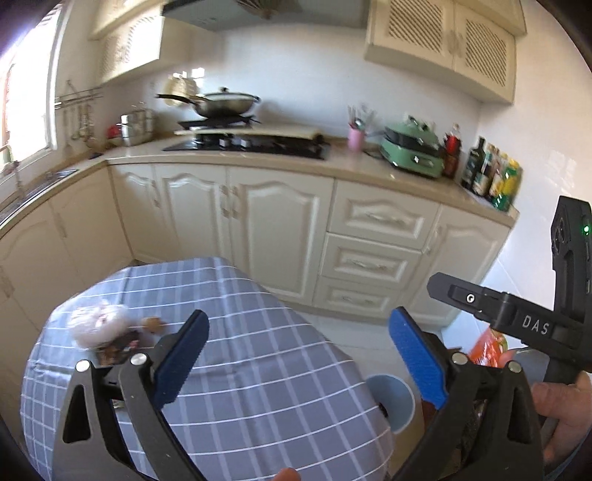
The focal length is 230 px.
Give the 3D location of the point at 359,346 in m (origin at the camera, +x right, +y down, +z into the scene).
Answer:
(0.317, 0.504, 1.049)

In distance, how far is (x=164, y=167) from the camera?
85.0 cm

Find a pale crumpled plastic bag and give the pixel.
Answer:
(98, 324)

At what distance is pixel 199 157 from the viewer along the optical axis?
79.5 cm

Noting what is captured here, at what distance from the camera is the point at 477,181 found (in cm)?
75.7

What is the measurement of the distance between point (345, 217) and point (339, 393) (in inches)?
26.53

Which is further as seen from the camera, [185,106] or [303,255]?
[185,106]

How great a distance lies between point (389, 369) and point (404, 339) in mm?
1087

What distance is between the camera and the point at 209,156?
78.5cm

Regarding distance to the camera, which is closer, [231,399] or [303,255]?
[231,399]

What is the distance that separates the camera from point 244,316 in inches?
12.53

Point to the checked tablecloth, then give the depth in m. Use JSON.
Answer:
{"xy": [259, 370], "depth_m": 0.252}

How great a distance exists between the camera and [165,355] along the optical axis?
6.9 cm

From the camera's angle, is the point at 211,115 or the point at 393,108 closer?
the point at 211,115

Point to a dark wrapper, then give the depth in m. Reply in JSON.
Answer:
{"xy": [117, 348], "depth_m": 0.223}

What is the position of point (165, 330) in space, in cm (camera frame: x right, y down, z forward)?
(-19.3, 12.2, 27.8)

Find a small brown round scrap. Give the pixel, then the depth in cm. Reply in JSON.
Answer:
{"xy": [154, 325], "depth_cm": 27.3}

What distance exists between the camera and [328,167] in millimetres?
730

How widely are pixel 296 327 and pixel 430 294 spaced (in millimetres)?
215

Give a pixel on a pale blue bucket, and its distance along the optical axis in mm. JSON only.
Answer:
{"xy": [398, 392], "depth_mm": 652}

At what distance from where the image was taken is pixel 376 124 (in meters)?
1.078

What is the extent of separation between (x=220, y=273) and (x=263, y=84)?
47.25 inches
